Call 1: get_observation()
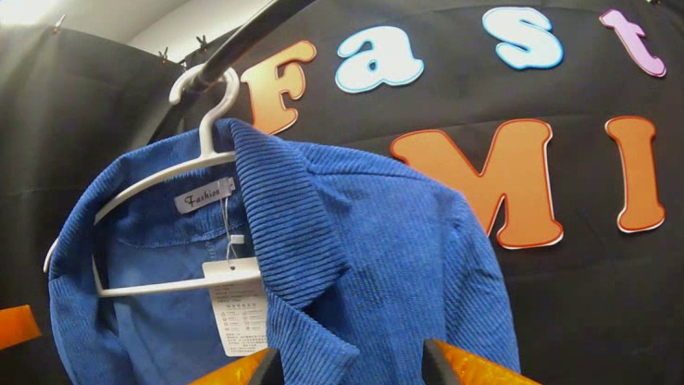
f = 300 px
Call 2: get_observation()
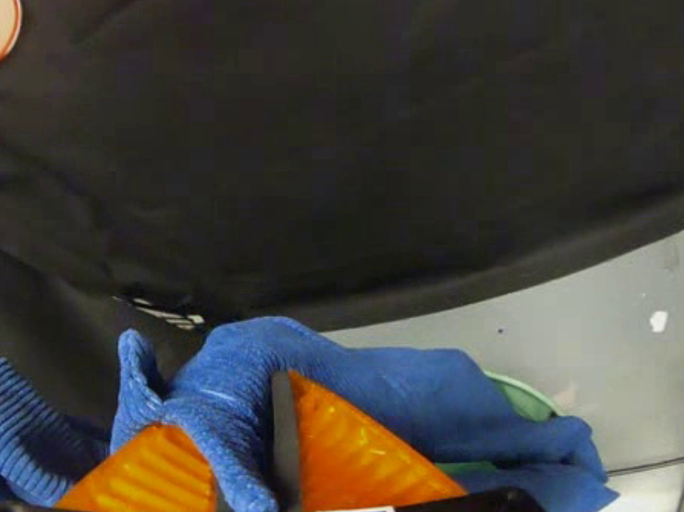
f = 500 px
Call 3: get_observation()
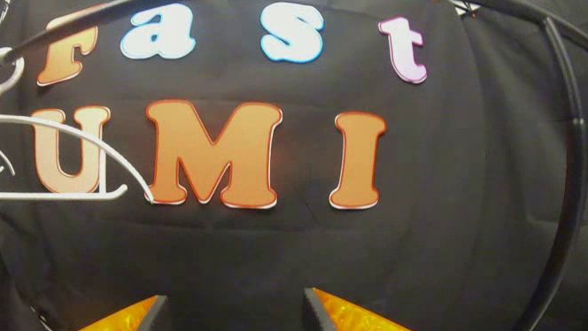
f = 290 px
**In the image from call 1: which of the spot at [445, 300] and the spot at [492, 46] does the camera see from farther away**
spot at [492, 46]

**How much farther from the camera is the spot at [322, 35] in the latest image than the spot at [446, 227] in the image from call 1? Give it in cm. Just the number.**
62.0

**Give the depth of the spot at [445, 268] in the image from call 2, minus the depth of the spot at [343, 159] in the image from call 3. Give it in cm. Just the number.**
33.2

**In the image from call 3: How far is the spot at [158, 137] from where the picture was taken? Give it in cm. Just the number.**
70.9

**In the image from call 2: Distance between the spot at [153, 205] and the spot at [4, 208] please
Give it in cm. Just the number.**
30.2

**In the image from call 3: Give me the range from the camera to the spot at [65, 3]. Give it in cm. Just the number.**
59.7

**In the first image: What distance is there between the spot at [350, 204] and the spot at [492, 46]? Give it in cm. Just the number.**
70.2

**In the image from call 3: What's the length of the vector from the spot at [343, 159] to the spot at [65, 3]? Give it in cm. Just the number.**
114.2

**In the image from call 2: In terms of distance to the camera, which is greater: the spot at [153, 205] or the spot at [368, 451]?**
spot at [153, 205]

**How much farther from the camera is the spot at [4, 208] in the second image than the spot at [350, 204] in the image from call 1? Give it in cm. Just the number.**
56.9

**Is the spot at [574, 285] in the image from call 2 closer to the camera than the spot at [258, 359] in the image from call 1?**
no

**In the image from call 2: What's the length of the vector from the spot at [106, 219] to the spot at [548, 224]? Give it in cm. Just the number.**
92.4

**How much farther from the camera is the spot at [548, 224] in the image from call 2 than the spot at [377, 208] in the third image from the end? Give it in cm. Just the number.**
81.8

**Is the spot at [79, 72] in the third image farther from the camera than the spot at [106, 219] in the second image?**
no

